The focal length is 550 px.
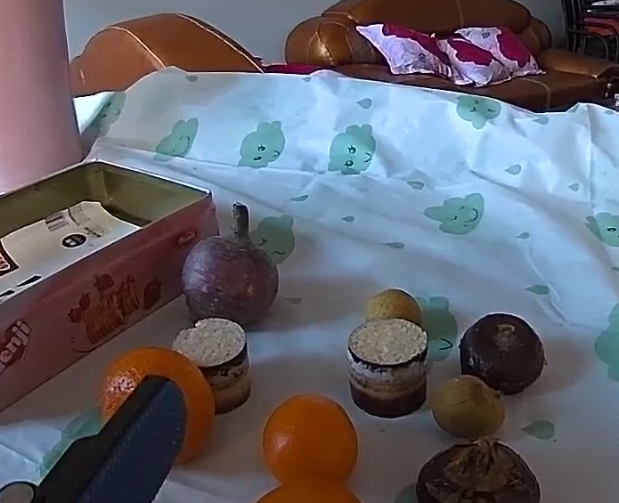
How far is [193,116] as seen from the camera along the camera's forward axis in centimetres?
55.8

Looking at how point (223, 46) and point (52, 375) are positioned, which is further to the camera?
point (223, 46)

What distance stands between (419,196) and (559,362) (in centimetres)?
22.0

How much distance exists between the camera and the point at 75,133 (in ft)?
1.795

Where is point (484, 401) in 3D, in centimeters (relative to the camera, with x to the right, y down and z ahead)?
(6.7, 5.9, 20.1)

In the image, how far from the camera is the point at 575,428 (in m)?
0.205

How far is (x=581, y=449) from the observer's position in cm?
19.4

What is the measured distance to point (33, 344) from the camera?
0.243m

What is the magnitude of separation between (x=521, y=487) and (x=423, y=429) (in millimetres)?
59

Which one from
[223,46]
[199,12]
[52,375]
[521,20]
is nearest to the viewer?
[52,375]

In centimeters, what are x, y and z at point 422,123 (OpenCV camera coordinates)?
(10.3, -11.8, 48.7)

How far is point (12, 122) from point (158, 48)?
104.7 centimetres

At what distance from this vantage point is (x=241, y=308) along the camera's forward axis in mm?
272

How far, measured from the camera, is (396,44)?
2.515m

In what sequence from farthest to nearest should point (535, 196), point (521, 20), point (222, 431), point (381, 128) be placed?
1. point (521, 20)
2. point (381, 128)
3. point (535, 196)
4. point (222, 431)

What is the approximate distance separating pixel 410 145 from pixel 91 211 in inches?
11.21

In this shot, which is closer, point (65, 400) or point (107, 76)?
point (65, 400)

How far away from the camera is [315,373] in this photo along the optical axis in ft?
0.836

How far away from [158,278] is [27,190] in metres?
0.151

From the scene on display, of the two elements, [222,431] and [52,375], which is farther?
[52,375]

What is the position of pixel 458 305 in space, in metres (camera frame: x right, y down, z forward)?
(0.082, 0.031, 0.295)

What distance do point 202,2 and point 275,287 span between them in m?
2.590

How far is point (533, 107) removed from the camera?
264.1cm
